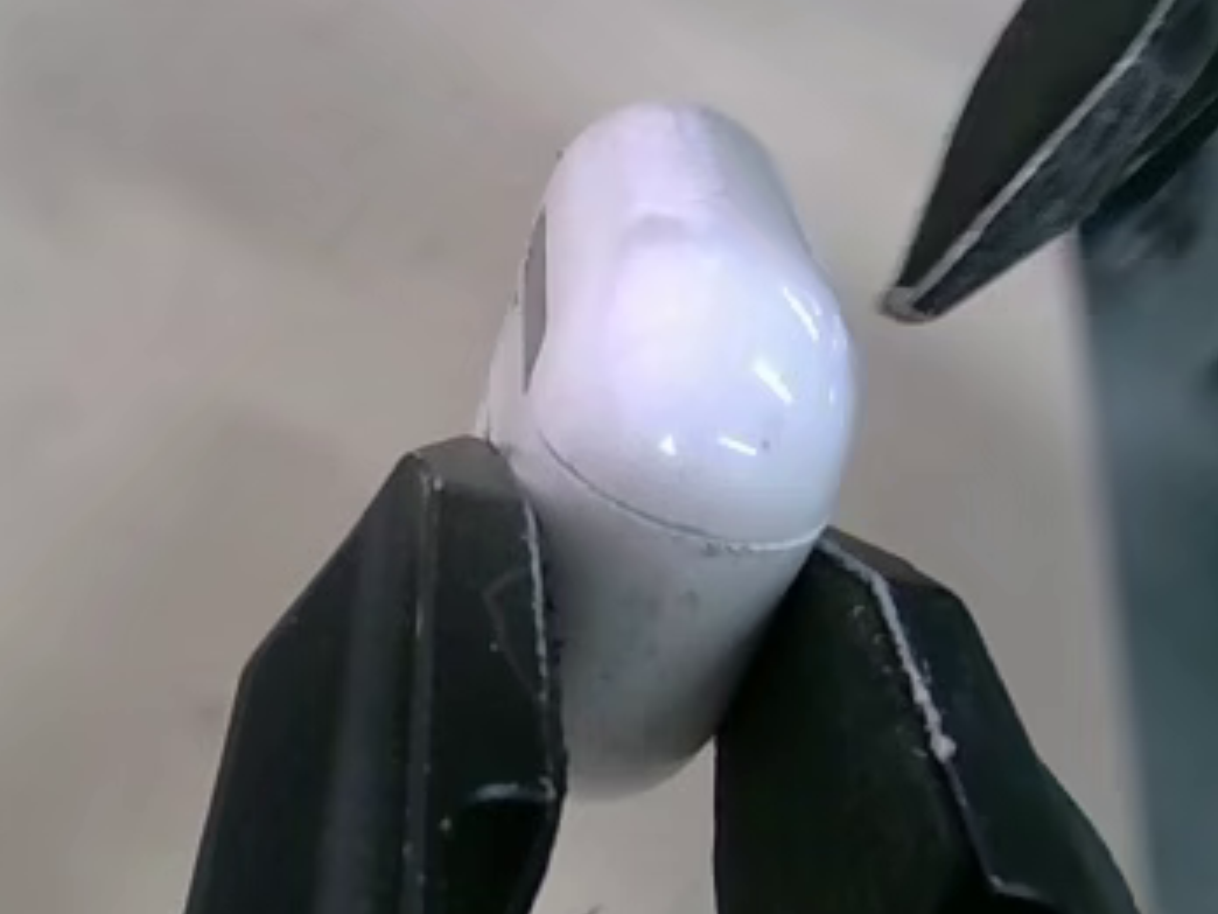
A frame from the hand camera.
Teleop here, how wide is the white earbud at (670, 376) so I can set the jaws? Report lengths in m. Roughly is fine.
approx. 0.02m
